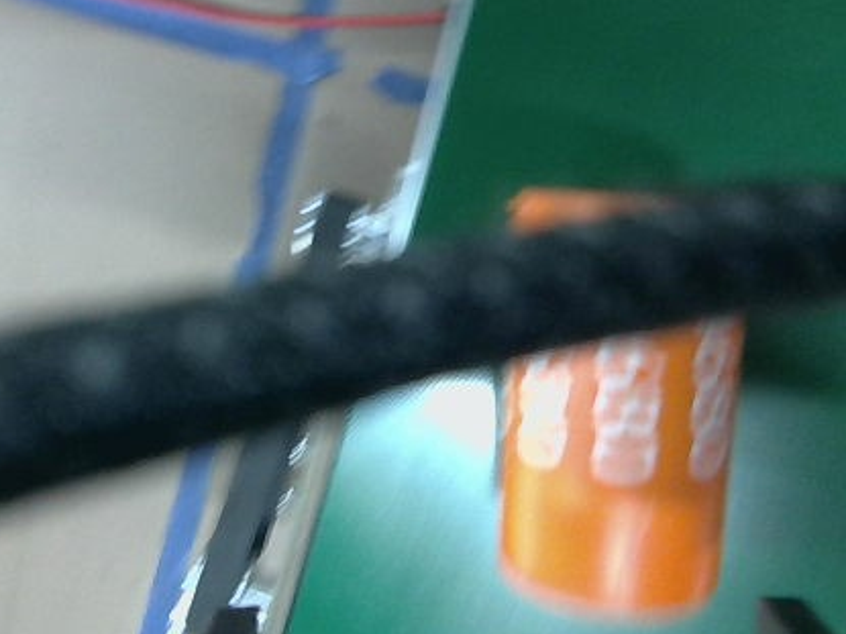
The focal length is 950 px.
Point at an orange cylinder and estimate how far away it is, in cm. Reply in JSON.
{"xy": [616, 441], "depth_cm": 18.4}
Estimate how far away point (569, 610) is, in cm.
22.5
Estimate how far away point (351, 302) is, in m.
0.188
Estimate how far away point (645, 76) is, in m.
0.205
